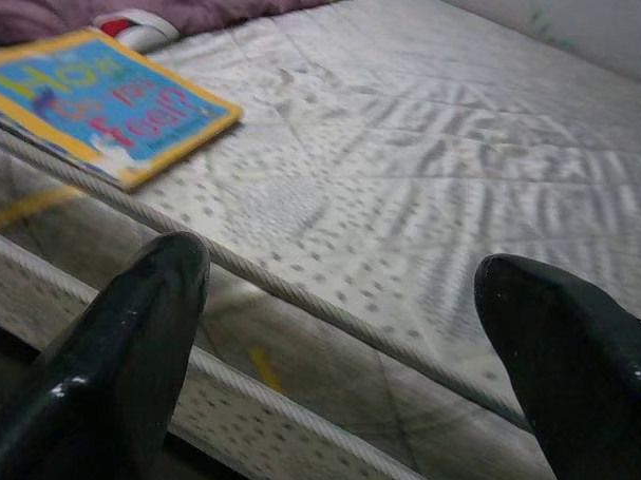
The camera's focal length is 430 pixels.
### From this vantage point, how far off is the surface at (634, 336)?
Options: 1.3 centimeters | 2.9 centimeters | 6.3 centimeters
6.3 centimeters

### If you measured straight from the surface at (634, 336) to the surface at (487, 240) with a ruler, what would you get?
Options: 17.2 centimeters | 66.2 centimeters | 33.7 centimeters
33.7 centimeters

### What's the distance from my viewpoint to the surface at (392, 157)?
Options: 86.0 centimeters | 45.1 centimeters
45.1 centimeters

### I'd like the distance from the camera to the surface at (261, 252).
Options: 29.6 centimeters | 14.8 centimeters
29.6 centimeters

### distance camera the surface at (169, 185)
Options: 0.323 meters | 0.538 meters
0.323 meters

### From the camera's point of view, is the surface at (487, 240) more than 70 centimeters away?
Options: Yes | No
No

